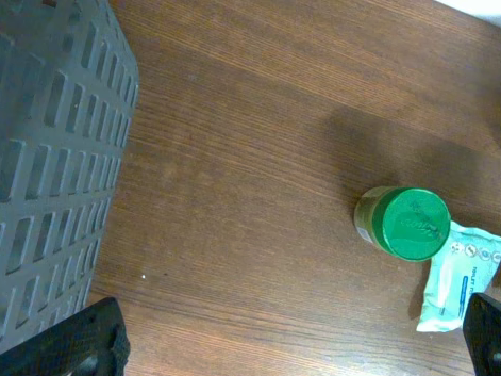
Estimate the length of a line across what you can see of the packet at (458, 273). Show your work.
Real size ≈ 13.1 cm
Edges: (428, 330), (482, 230)
Size in the image = √((482 − 428)² + (330 − 230)²) = 114 px
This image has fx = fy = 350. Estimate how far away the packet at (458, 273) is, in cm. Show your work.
Distance from the camera = focal length × real size / size in the image = 350 × 13.1 / 114 = 40.2 cm
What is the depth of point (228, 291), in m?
0.369
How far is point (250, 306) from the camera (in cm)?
37.3
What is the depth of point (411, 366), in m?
0.403
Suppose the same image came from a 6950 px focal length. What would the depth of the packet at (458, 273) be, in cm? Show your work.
Distance from the camera = focal length × real size / size in the image = 6950 × 13.1 / 114 = 798.6 cm
